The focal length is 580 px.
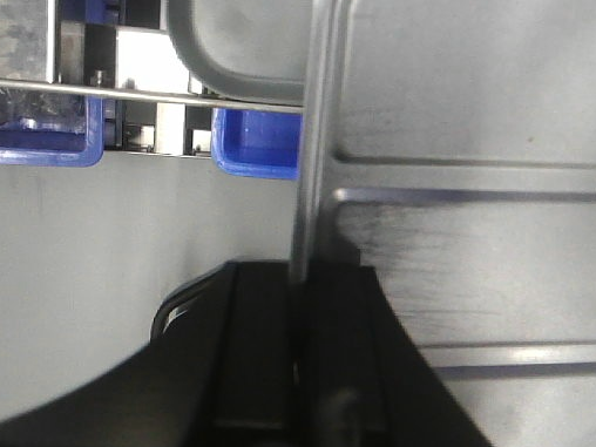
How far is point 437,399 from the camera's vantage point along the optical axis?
0.08m

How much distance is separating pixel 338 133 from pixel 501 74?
0.131 feet

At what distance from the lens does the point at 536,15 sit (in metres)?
0.13

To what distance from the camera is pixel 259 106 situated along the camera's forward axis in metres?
0.25

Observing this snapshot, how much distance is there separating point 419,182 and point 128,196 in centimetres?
90.2

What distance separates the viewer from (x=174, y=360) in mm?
83

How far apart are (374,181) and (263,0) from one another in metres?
0.15

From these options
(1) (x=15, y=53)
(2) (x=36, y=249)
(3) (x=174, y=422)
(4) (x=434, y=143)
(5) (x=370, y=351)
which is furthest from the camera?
(2) (x=36, y=249)

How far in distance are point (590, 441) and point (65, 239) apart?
2.805 ft

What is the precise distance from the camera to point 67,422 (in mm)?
64

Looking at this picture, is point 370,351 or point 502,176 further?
point 502,176

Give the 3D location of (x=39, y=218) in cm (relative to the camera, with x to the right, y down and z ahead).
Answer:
(-39.7, -0.8, 88.8)

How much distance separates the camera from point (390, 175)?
13.0 cm

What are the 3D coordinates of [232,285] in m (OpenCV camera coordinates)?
(-0.012, 0.012, 0.109)

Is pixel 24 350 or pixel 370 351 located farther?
pixel 24 350

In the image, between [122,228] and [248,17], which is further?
[122,228]

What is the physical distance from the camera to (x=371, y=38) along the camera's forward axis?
0.397ft

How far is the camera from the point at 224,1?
24.1cm

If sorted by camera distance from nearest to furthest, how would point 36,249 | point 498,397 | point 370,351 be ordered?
point 370,351
point 498,397
point 36,249

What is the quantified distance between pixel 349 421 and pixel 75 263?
91.8 cm

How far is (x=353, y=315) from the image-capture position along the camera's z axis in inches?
3.90

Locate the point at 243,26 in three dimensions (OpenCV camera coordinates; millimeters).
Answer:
(-24, -86, 246)

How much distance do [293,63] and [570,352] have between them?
161mm
